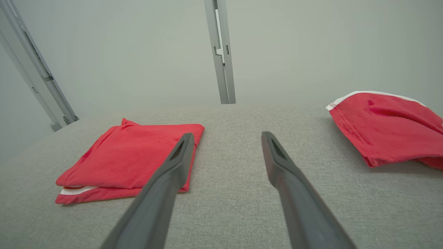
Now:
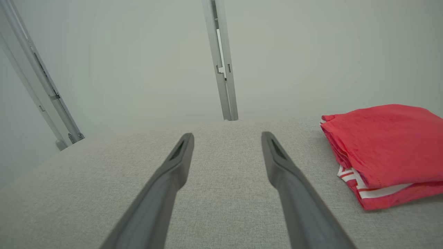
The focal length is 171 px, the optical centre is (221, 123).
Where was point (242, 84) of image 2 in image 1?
[241, 67]
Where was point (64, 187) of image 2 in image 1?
[56, 166]
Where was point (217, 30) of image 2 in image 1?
[216, 10]
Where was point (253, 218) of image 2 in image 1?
[245, 196]
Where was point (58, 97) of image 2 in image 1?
[51, 78]
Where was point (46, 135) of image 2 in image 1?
[40, 117]
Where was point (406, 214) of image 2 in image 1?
[400, 196]
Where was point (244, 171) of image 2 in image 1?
[238, 151]
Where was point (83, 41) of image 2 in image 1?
[75, 19]
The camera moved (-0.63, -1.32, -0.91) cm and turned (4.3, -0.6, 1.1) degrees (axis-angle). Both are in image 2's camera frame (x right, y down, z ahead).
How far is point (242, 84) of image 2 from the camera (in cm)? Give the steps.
Match in image 1: (241, 67)
Lens distortion: small
Corrected for the turn = (241, 67) rotated by (-4.3, 0.6, -1.1) degrees = (241, 80)
Parallax in y = 80 − 84 = -4 px, too small to triangulate
Estimated depth ≈ 75.6 cm
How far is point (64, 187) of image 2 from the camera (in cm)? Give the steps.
Match in image 1: (56, 166)
Lens distortion: too large to triangulate
Estimated depth ≈ 35.1 cm
